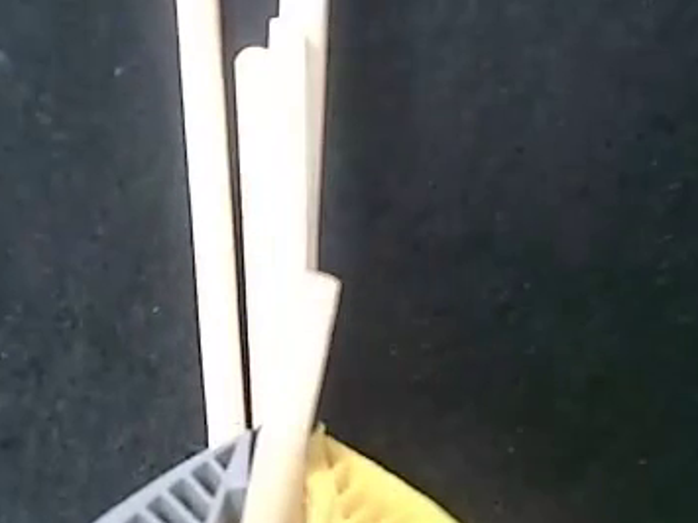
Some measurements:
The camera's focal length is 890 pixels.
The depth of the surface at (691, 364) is 0.133 m.
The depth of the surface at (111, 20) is 0.125 m.
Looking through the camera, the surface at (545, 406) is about 0.135 m away.
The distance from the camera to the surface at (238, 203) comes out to 0.130 m.
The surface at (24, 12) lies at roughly 0.125 m from the camera.
